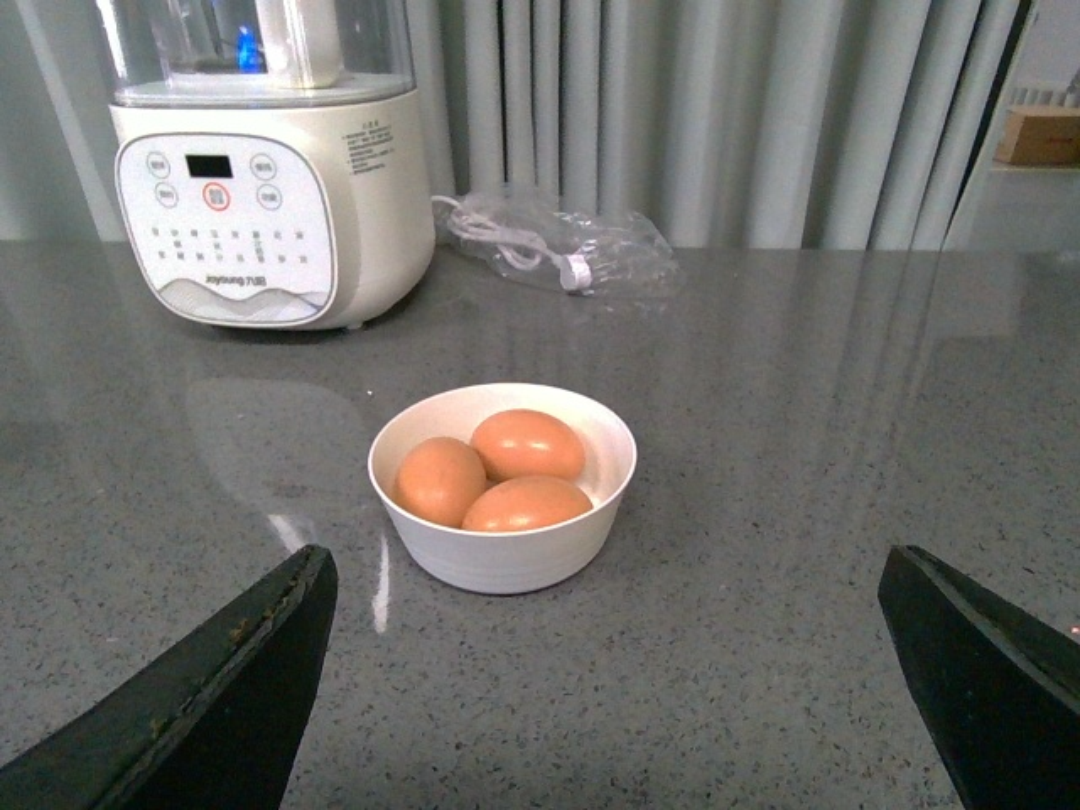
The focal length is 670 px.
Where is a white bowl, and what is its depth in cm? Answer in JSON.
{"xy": [475, 561], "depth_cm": 26.9}
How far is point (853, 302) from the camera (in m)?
0.58
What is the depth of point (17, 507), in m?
0.34
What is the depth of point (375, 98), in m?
0.46
